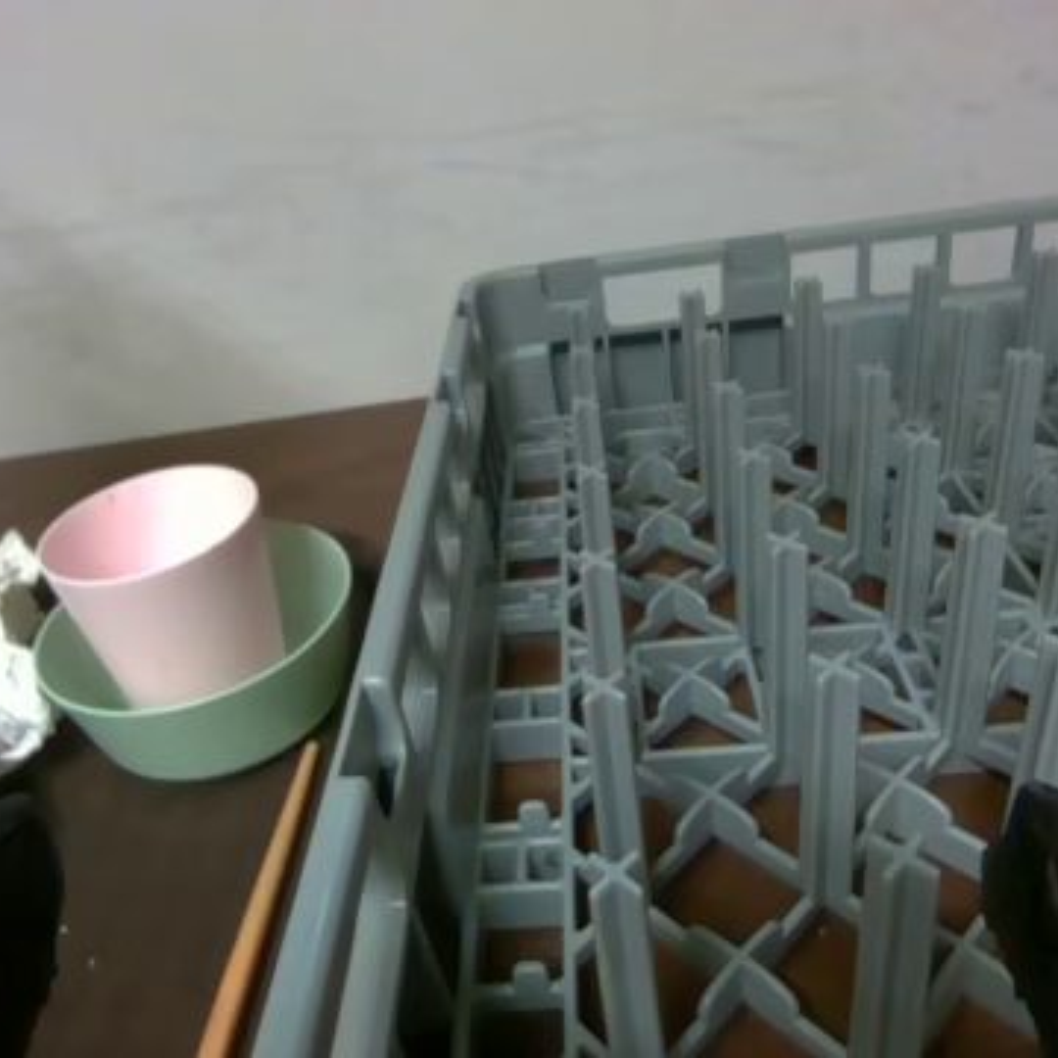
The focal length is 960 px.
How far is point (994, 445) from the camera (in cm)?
37.8
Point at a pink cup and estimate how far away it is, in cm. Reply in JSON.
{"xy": [186, 621], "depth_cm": 30.9}
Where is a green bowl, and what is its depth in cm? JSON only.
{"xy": [195, 739], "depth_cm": 31.6}
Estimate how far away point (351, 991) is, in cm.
17.6
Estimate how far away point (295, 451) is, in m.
0.581
